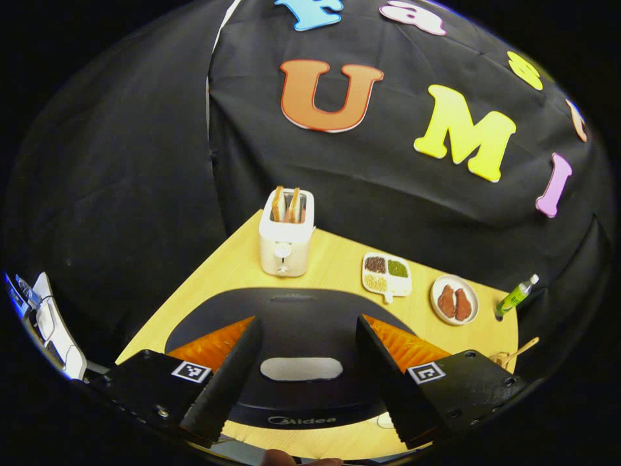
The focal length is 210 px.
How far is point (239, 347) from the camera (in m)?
0.096
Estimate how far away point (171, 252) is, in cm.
69.3
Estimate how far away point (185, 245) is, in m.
0.748
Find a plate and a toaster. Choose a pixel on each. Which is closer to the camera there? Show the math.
Plate: pixel (454, 280), depth ~ 52.1 cm
Toaster: pixel (284, 237), depth ~ 39.6 cm
Comparison: 39.6 < 52.1
Closer to the camera: toaster
